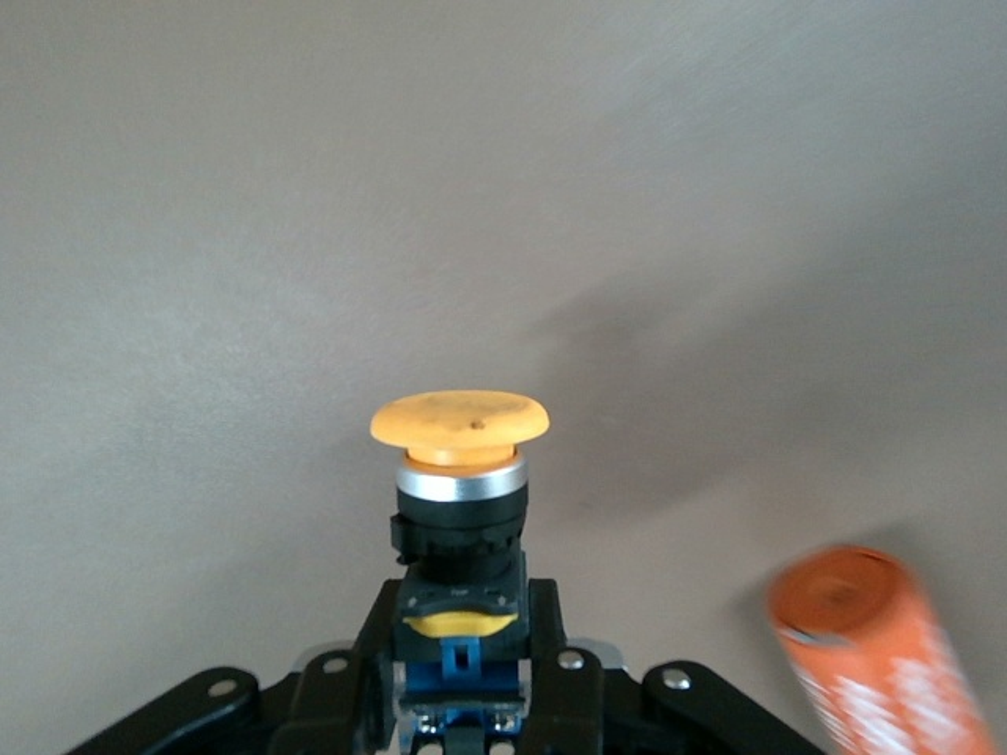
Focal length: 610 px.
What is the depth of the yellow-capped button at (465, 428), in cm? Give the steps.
Physical span ≈ 3.9 cm
Edges: (370, 428), (546, 428)
Apparent span = 546 - 370 = 176 px
Depth = focal length * physical span / apparent span = 610 * 3.9 / 176 = 13.5 cm
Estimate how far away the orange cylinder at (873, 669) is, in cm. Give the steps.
Physical span ≈ 4.7 cm
Edges: (812, 700), (944, 634)
Apparent span = sqrt((944 - 812)^2 + (700 - 634)^2) = 148 px
Depth = focal length * physical span / apparent span = 610 * 4.7 / 148 = 19.4 cm
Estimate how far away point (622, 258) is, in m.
0.197
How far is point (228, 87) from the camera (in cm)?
18.9
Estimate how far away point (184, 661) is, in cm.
23.8
